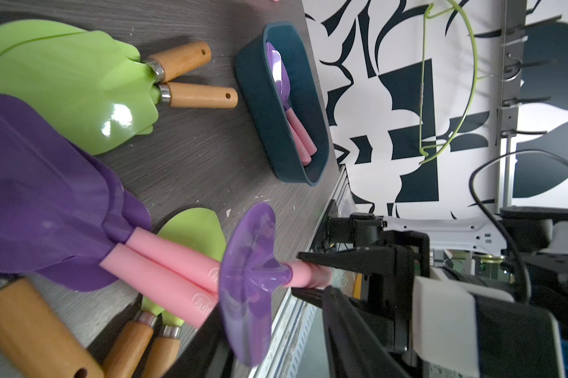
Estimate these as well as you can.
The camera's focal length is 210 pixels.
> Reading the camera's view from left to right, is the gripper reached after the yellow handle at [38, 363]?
Yes
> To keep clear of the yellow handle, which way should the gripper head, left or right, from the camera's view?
Right
